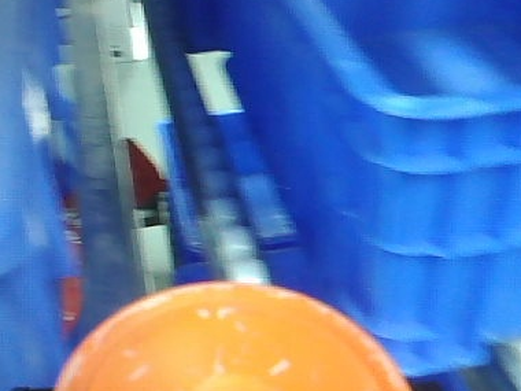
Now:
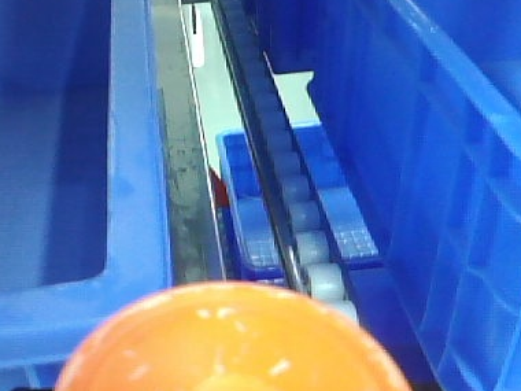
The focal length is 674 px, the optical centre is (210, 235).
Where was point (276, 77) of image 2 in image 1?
[188, 56]
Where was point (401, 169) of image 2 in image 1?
[293, 130]
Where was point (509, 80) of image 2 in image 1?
[413, 50]
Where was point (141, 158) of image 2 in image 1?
[6, 111]
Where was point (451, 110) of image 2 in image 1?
[318, 64]
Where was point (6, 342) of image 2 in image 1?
out of view
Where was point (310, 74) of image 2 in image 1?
[227, 54]
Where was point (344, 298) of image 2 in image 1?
[257, 257]
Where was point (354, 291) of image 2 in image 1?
[260, 250]
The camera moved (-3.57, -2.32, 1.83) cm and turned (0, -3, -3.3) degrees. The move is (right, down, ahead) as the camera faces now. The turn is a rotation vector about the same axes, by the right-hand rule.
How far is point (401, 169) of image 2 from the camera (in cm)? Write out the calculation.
In image 1: (293, 130)
Lens distortion: small
Without the rotation = (293, 130) rotated by (0, 3, 3.3) degrees = (335, 135)
Parallax in x = 335 - 401 = -66 px
Pixels from centre = 335 - 210 = 125 px
Depth = (focal length · move right - pixels from centre · move ahead) / parallax = (674 · (-3.57) - 125 · 1.83) / (-66) = (-2406.18 - 228.75) / (-66) = -2634.93 / (-66) = 39.9 cm
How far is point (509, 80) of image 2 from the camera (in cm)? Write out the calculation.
In image 1: (413, 50)
Lens distortion: small
Without the rotation = (413, 50) rotated by (0, 3, 3.3) degrees = (463, 60)
Parallax in x = 463 - 509 = -46 px
Pixels from centre = 463 - 210 = 253 px
Depth = (focal length · move right - pixels from centre · move ahead) / parallax = (674 · (-3.57) - 253 · 1.83) / (-46) = (-2406.18 - 462.99) / (-46) = -2869.17 / (-46) = 62.4 cm
